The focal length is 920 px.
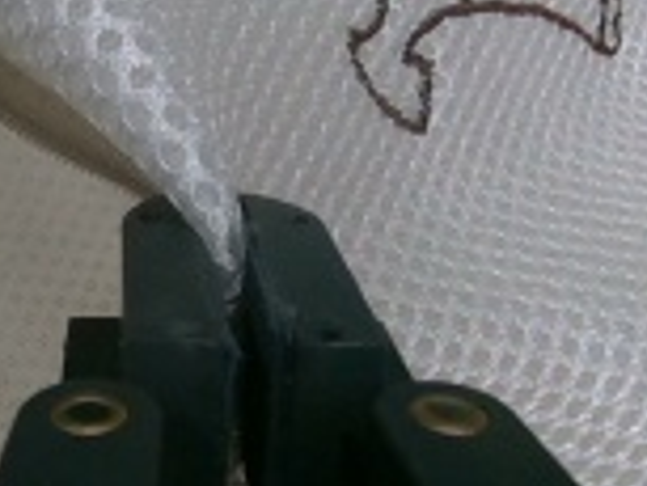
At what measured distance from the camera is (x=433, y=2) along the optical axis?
203 millimetres

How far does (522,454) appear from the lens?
75 millimetres

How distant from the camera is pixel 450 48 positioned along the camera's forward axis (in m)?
0.203

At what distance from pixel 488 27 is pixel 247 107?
61 millimetres

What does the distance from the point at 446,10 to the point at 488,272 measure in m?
0.058

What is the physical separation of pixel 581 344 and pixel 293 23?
82mm

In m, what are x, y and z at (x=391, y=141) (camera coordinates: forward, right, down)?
(0.191, 0.013, -0.021)

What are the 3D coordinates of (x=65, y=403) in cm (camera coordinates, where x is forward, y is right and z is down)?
(7.4, -2.1, 1.3)

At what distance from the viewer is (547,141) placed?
0.684ft

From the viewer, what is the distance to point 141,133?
0.376 ft

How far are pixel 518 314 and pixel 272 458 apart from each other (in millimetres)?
108

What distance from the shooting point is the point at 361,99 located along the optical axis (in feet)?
0.626

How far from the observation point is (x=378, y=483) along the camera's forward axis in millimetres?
77

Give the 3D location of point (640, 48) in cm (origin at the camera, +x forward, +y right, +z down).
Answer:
(22.6, 7.0, -4.5)

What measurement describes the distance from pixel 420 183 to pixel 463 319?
29 mm

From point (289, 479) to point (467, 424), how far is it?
17 millimetres

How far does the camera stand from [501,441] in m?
0.077

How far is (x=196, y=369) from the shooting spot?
0.083 m
